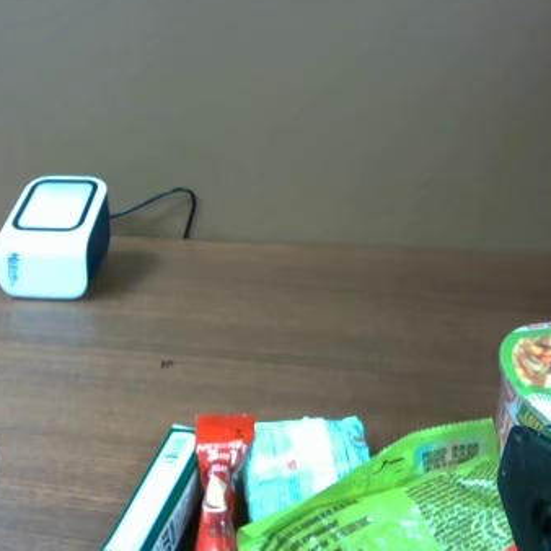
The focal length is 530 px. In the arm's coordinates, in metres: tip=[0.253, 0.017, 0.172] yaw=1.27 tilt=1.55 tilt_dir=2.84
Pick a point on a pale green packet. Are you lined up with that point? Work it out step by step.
Pale green packet: at (416, 501)
Where the gripper would land if lowered straight down: below the image
Offset right in the image ≈ 0.076 m
Offset up in the image ≈ 0.092 m
Image right, in the arm's axes = (cos(yaw), sin(yaw)) = (cos(1.27), sin(1.27)) = (0.296, 0.955)
Image up, in the arm's axes = (-sin(yaw), cos(yaw)) = (-0.955, 0.296)
Move = offset right · image right + offset up · image up = 0.076 · (0.296, 0.955) + 0.092 · (-0.955, 0.296) = (-0.065, 0.100) m
New position = tip + move = (0.253, 0.017) + (-0.065, 0.100) = (0.188, 0.117) m
Length of the move = √((-0.065)² + 0.100²) = 0.119 m
Lined up (within 0.02 m)? 0.119 ≥ 0.02, so no
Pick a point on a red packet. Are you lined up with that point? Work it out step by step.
Red packet: at (224, 429)
Where the gripper would land if lowered straight down: below the image
Offset right in the image ≈ -0.012 m
Offset up in the image ≈ 0.159 m
Image right, in the arm's axes = (cos(yaw), sin(yaw)) = (cos(1.27), sin(1.27)) = (0.296, 0.955)
Image up, in the arm's axes = (-sin(yaw), cos(yaw)) = (-0.955, 0.296)
Move = offset right · image right + offset up · image up = -0.012 · (0.296, 0.955) + 0.159 · (-0.955, 0.296) = (-0.155, 0.036) m
New position = tip + move = (0.253, 0.017) + (-0.155, 0.036) = (0.098, 0.053) m
Length of the move = √((-0.155)² + 0.036²) = 0.159 m
Lined up (within 0.02 m)? 0.159 ≥ 0.02, so no
